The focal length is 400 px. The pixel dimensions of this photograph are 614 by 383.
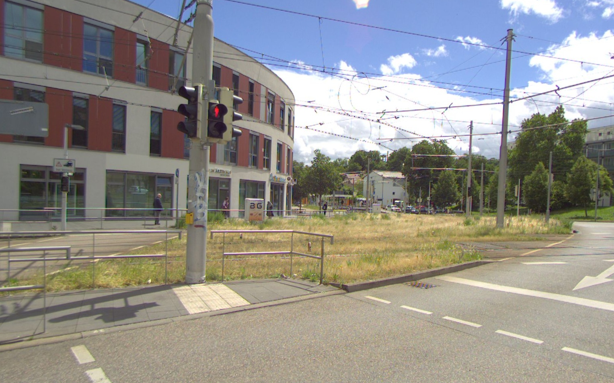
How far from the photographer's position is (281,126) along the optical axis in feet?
129

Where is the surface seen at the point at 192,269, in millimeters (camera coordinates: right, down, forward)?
(-2052, 1347, 6959)

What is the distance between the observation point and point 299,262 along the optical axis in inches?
324

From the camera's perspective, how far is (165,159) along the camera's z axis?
25.0 metres

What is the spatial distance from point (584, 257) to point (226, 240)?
34.7ft

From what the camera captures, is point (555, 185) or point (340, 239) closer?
point (340, 239)

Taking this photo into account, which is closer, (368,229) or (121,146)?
(368,229)

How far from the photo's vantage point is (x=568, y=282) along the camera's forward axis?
7.73 metres

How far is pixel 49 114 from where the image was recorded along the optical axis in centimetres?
2021

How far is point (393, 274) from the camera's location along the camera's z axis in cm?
767

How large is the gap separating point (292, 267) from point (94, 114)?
735 inches

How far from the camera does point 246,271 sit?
7.88m

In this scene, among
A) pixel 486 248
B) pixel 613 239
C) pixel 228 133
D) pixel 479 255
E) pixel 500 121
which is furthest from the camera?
pixel 500 121

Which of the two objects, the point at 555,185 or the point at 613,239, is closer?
the point at 613,239

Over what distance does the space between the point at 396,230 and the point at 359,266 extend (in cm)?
1112

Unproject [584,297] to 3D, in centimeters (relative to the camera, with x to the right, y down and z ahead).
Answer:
(453, 167, 656)

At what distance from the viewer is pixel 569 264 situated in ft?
32.5

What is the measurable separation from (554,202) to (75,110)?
7810 centimetres

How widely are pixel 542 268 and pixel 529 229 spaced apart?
12.8 meters

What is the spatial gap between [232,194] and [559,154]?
70.5 metres

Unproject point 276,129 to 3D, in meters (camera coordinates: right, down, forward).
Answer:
(-2.95, -5.62, 37.56)

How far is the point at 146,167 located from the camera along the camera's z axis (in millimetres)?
24004

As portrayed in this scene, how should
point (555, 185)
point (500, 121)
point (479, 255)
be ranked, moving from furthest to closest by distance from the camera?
1. point (555, 185)
2. point (500, 121)
3. point (479, 255)
